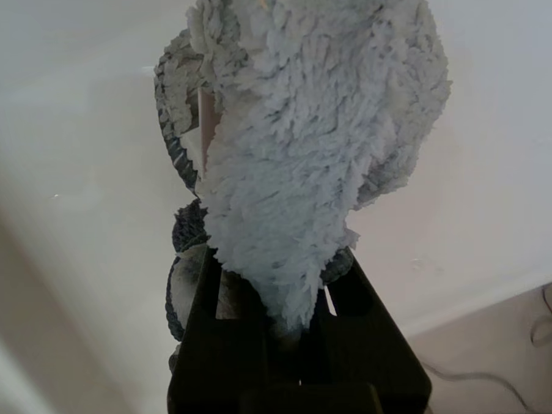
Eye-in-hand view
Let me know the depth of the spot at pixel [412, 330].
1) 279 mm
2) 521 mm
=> 1) 279 mm
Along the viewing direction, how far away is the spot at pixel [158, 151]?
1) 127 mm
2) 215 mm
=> 2) 215 mm
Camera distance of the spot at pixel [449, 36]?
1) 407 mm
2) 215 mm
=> 2) 215 mm
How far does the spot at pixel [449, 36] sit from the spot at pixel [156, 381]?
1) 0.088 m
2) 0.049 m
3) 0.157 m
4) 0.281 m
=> 4) 0.281 m
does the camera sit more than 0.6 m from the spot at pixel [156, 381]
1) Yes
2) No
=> 2) No
